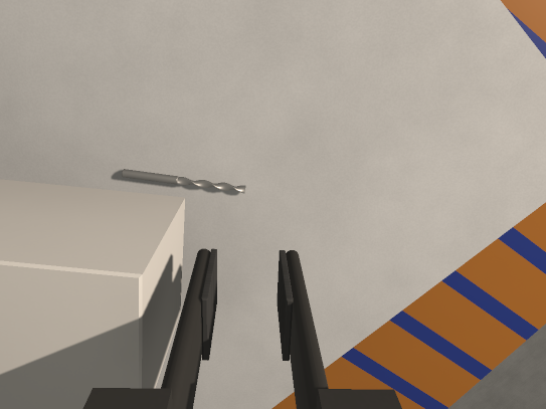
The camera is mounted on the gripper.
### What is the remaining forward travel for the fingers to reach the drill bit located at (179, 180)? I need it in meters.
About 0.029 m.

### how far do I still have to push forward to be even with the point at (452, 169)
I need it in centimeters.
Around 2.7 cm to go.

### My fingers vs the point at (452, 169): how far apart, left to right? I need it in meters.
Approximately 0.084 m to the right.

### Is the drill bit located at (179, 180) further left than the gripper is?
Yes.

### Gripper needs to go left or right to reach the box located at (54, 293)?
That's left.

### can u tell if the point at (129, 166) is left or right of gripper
Left for the point at (129, 166).

